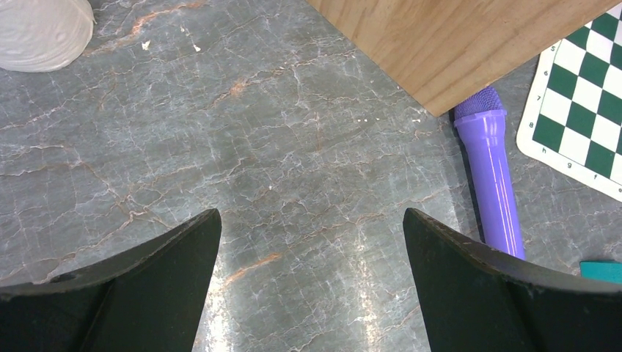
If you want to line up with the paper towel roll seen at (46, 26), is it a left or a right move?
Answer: Left.
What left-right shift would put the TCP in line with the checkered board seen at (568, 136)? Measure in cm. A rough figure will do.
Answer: 30 cm right.
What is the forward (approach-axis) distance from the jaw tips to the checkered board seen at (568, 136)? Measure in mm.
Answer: 195 mm.
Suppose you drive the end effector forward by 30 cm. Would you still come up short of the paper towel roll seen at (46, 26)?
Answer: No.
